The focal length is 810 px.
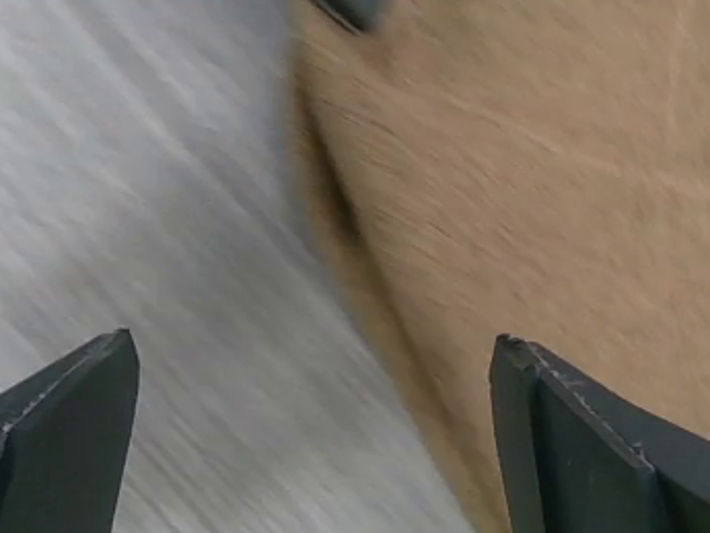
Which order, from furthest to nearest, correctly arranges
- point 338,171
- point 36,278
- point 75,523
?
point 338,171 → point 36,278 → point 75,523

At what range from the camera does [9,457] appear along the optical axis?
9.1 cm

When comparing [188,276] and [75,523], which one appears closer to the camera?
[75,523]

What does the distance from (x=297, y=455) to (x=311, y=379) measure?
0.068ft

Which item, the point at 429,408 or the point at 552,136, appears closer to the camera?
the point at 429,408

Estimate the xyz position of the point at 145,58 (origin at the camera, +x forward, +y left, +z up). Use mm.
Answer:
(222, 59, 58)

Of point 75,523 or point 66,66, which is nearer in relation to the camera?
point 75,523

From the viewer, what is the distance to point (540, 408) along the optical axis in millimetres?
127

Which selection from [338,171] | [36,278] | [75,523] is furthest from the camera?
[338,171]

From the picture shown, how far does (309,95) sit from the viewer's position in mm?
231

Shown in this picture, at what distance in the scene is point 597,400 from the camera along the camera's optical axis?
0.367ft

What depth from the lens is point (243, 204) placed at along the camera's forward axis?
223 millimetres

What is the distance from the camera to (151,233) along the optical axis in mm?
216

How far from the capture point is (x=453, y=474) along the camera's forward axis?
0.738 ft

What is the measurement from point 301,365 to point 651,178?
12.4cm

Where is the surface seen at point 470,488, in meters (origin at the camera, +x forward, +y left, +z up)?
(0.225, -0.032, -0.062)

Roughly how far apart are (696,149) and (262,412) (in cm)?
16.0

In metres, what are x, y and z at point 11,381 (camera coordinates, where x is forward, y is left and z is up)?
(0.202, 0.088, -0.029)

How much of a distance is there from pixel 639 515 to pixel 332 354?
0.461 ft

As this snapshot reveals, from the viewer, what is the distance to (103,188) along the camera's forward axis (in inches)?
8.45

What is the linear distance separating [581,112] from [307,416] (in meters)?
0.126

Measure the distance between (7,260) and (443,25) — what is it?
14.3 cm

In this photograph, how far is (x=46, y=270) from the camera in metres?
0.208
